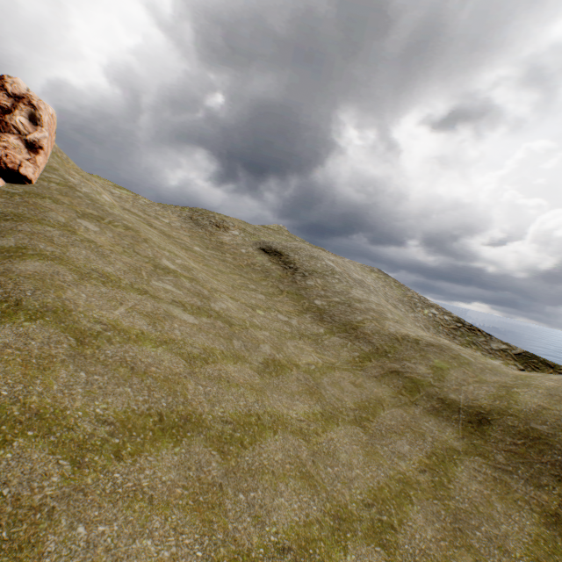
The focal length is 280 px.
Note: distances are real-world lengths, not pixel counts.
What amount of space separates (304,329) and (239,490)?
1235cm

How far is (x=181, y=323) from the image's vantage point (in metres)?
11.1

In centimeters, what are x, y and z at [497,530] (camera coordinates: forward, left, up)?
(787, -606, -699)

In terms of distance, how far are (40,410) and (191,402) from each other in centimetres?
331

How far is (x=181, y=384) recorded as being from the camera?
8086mm

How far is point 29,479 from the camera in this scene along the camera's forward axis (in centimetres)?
452

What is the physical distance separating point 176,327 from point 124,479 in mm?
5754

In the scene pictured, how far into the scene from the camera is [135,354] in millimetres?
7984

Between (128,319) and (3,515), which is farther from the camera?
(128,319)

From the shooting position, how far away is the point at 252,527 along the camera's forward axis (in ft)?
19.1

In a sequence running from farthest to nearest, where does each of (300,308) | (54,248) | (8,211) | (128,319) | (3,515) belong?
(300,308) → (8,211) → (54,248) → (128,319) → (3,515)

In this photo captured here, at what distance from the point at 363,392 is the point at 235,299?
8897mm

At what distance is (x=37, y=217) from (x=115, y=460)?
10.9 m

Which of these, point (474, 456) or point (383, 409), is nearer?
point (474, 456)

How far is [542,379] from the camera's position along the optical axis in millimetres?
14859

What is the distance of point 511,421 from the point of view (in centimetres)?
1162

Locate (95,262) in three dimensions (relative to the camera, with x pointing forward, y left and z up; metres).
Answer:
(10.88, 7.19, 0.70)

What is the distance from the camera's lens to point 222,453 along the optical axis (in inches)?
276

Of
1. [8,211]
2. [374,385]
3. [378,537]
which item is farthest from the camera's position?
[374,385]

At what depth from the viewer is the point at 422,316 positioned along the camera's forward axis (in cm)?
3700

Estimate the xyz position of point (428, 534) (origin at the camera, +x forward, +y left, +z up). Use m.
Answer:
(7.33, -3.84, -6.61)

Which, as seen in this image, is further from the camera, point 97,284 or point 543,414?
point 543,414

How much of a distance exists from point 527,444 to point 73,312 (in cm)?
1626
